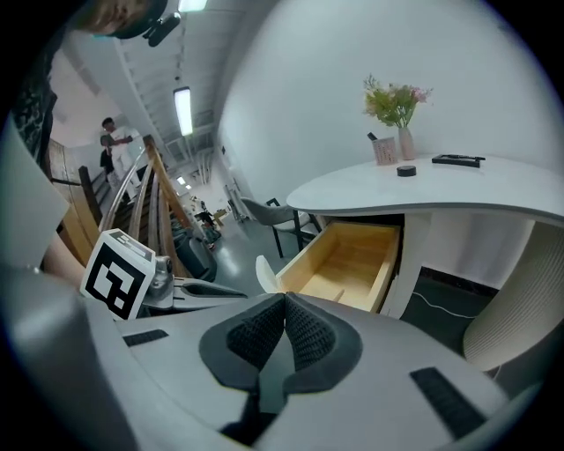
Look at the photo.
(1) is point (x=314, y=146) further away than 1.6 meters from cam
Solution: No.
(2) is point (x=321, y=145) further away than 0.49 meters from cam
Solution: Yes.
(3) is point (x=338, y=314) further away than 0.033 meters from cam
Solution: Yes.
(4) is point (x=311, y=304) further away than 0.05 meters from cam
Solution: Yes.
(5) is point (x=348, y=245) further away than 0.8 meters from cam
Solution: No.
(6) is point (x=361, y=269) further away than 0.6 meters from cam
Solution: No.
